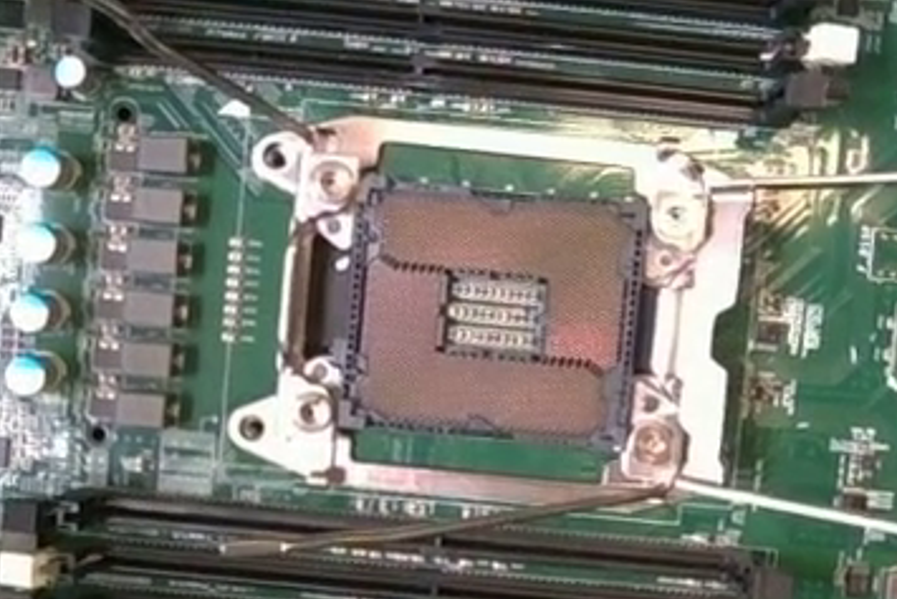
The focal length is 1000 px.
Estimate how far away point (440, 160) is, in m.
0.206
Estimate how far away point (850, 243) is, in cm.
20.8
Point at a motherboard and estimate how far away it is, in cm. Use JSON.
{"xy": [638, 342], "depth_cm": 20.9}
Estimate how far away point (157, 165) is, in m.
0.201
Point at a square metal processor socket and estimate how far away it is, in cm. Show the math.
Position in the image: (496, 299)
Opposite edges: (353, 302), (635, 324)
Span in pixels = √((635 - 353)² + (324 - 302)²) = 283 px
True span ≈ 5.9 cm
Depth = focal length · true span / span in pixels = 1000 · 5.9 / 283 = 20.8 cm
